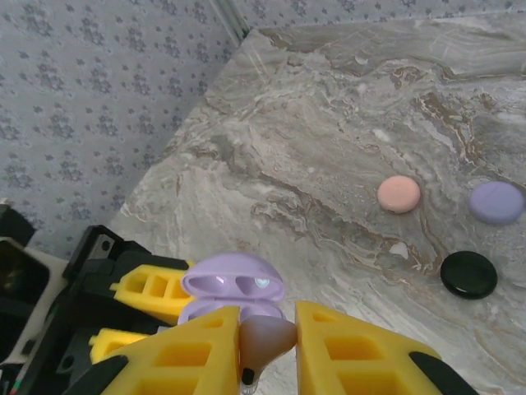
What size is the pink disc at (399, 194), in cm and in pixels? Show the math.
Physical size ≈ 4.9 cm
Opposite edges: (399, 175), (399, 213)
Size in pixels = 213 − 175 = 38 px
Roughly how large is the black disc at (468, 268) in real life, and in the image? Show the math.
Physical size ≈ 4.8 cm
Opposite edges: (468, 251), (468, 299)
Size in pixels = 299 − 251 = 48 px
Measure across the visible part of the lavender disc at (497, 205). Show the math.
Physical size ≈ 4.8 cm
Opposite edges: (497, 181), (497, 225)
Size in pixels = 225 − 181 = 44 px
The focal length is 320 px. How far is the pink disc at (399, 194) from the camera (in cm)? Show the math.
Distance from the camera = focal length × physical size ÷ size in pixels = 320 × 4.9 ÷ 38 = 41.3 cm
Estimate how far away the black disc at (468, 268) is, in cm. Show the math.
Distance from the camera = focal length × physical size ÷ size in pixels = 320 × 4.8 ÷ 48 = 32.0 cm
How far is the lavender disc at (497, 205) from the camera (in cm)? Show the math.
Distance from the camera = focal length × physical size ÷ size in pixels = 320 × 4.8 ÷ 44 = 34.9 cm
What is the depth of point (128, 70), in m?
0.664
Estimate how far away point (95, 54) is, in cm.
60.9
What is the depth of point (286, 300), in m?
0.406
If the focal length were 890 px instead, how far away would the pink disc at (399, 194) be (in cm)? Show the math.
Distance from the camera = focal length × physical size ÷ size in pixels = 890 × 4.9 ÷ 38 = 114.8 cm
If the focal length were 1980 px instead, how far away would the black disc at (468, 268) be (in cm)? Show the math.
Distance from the camera = focal length × physical size ÷ size in pixels = 1980 × 4.8 ÷ 48 = 198.0 cm
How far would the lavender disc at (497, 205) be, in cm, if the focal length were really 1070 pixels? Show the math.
Distance from the camera = focal length × physical size ÷ size in pixels = 1070 × 4.8 ÷ 44 = 116.7 cm
